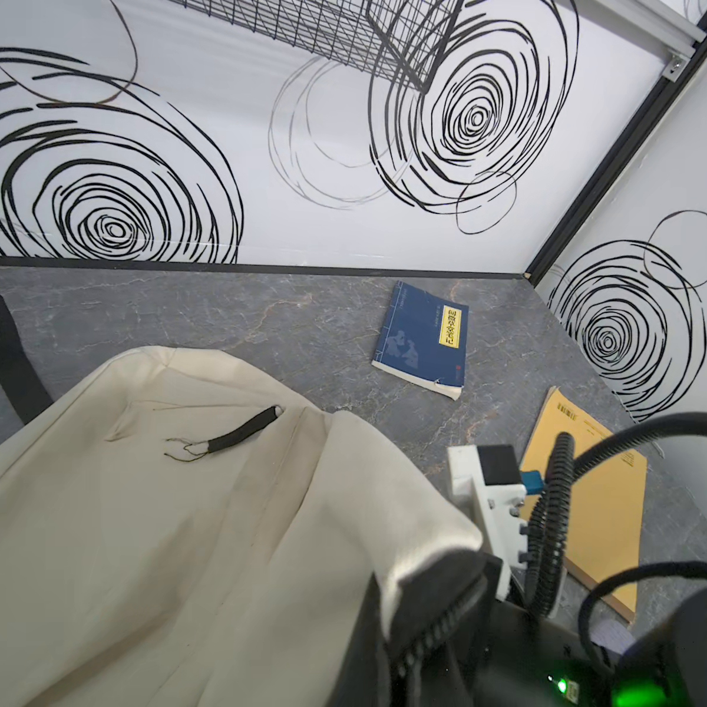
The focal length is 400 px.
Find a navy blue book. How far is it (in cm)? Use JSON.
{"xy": [420, 349], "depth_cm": 57.5}
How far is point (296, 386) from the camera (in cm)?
47.3
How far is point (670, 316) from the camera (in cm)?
67.4
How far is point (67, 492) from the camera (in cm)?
29.2
